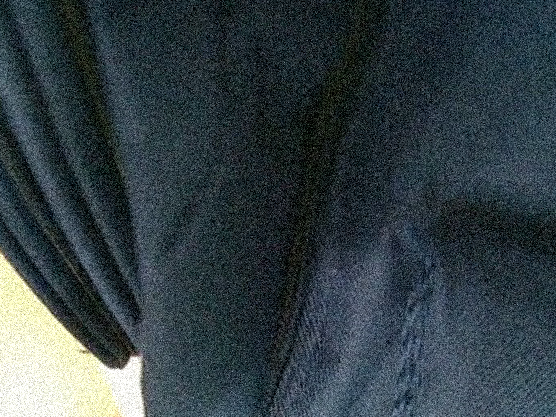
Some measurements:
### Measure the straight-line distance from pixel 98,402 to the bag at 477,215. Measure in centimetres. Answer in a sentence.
Pixel 98,402 and the bag at 477,215 sit about 62.5cm from each other.

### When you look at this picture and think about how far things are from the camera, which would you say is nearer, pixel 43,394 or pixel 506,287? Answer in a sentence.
Pixel 43,394 and pixel 506,287 differ in depth, and the closer of them is pixel 506,287.

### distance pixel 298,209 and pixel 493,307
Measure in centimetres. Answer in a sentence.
A straight line from pixel 298,209 to pixel 493,307 would be 3.9cm long.

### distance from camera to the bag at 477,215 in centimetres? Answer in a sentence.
The z-distance from the camera to the bag at 477,215 is 10.5cm.

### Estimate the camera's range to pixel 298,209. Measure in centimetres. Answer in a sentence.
As far as I can tell, pixel 298,209 is 11.7cm from the camera.

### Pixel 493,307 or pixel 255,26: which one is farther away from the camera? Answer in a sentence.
Measured from the camera, the farther of pixel 493,307 and pixel 255,26 is pixel 255,26.

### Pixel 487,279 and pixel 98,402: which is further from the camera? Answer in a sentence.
Of pixel 487,279 and pixel 98,402, the more distant from the viewpoint is pixel 98,402.

